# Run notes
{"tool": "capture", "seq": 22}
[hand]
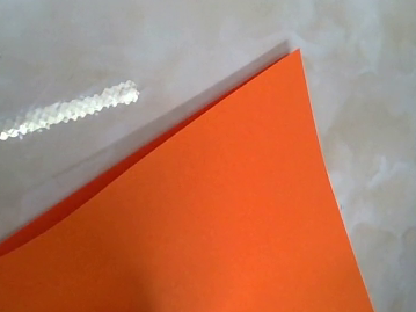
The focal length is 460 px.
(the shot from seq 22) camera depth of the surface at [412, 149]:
0.168m
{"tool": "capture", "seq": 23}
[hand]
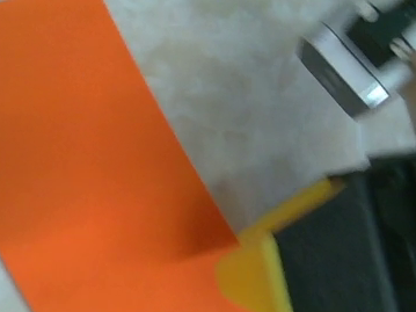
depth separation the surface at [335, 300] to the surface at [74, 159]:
0.036m
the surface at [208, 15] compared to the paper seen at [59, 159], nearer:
the paper seen at [59, 159]
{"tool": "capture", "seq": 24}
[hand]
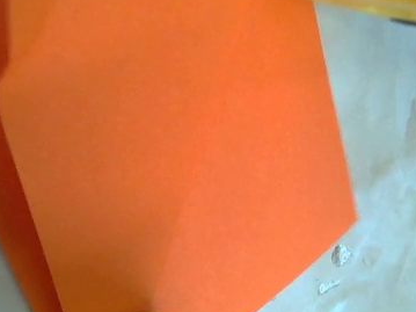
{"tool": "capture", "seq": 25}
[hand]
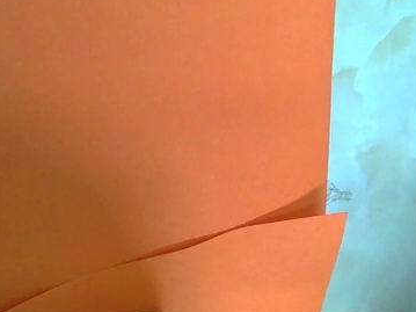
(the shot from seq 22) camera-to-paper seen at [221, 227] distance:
0.109m
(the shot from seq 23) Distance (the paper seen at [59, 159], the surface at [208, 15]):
0.120m
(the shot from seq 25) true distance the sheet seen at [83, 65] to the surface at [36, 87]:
0.009m
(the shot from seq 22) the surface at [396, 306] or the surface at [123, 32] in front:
the surface at [123, 32]
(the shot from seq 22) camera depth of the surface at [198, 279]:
0.105m
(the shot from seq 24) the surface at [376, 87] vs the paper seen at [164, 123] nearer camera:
the paper seen at [164, 123]
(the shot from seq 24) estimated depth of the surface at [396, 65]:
0.154m
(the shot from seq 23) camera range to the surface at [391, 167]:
0.153m
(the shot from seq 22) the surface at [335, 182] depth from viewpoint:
0.139m
